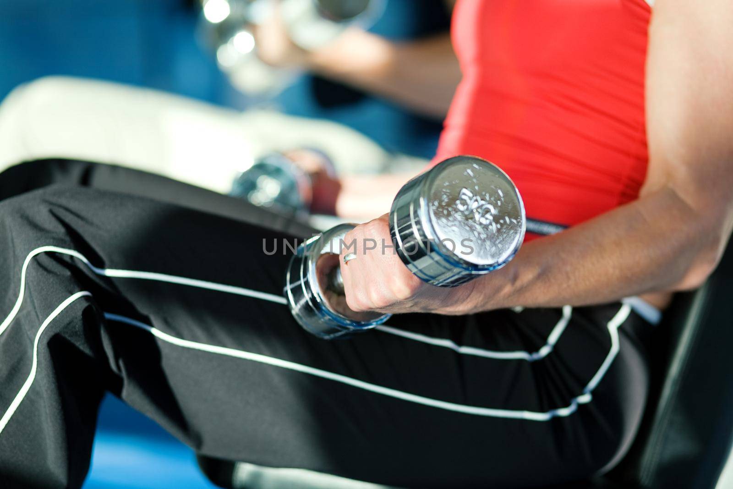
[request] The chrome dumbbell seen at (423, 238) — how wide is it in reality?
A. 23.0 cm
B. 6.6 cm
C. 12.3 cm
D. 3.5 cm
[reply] B. 6.6 cm
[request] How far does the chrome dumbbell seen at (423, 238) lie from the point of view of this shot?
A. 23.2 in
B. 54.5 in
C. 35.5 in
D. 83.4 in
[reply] A. 23.2 in
